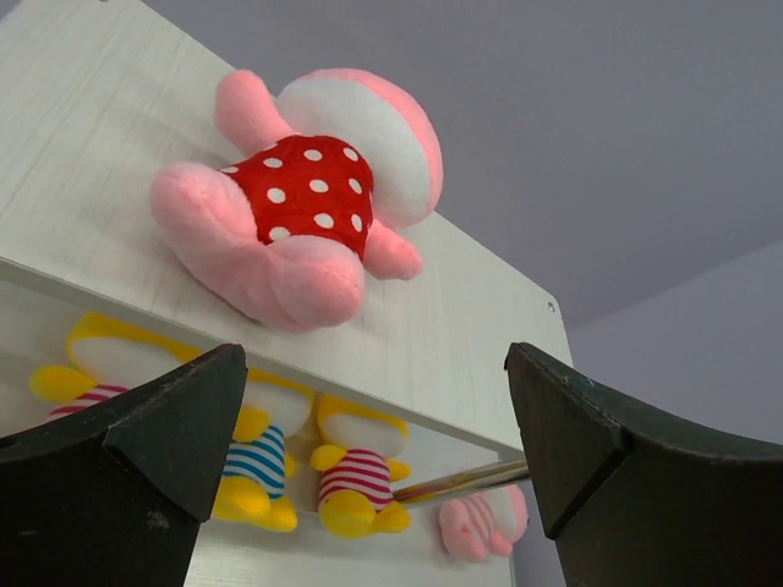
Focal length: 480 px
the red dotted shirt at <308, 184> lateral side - Left.
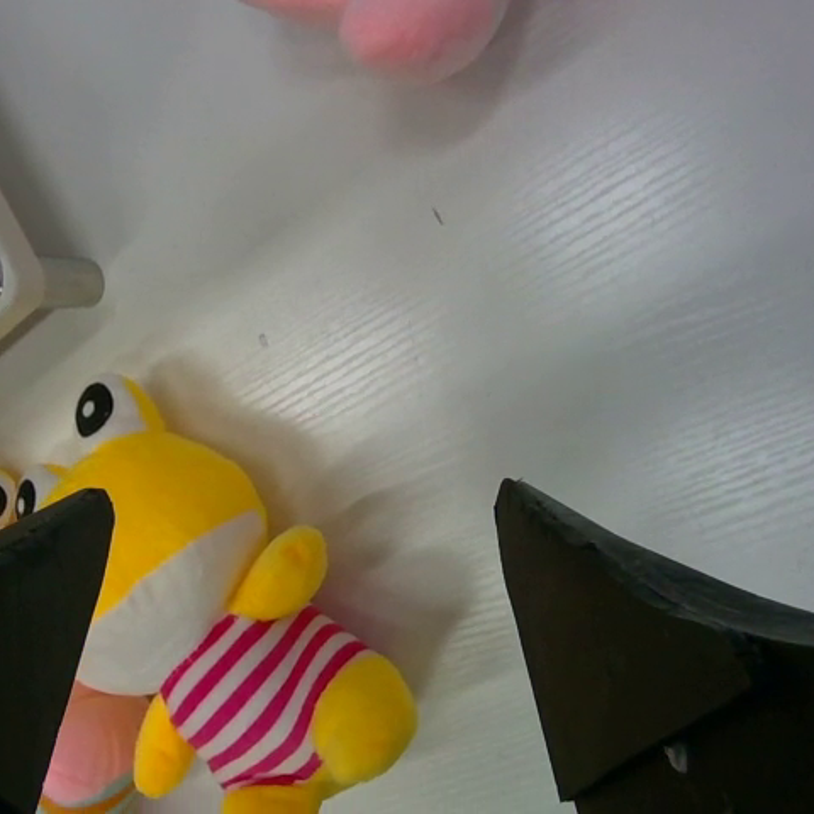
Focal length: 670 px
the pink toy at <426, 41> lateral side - Right.
